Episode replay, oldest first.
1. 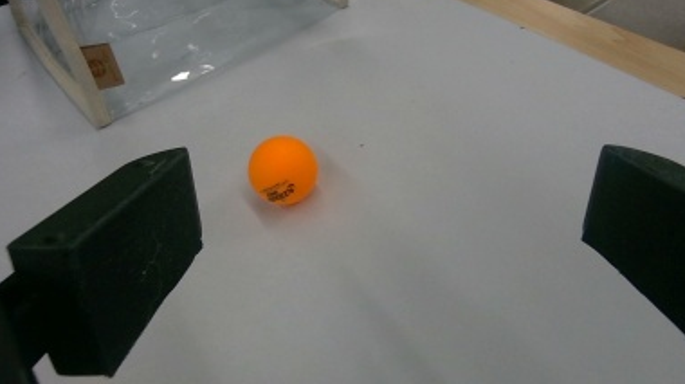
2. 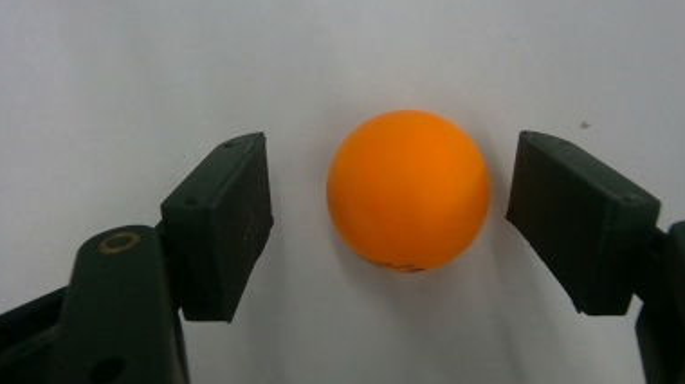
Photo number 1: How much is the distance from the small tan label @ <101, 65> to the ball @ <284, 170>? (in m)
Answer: 0.166 m
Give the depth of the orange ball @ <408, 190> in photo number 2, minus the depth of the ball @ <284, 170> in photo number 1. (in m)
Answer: -0.127 m
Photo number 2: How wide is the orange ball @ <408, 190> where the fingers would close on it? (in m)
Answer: 0.038 m
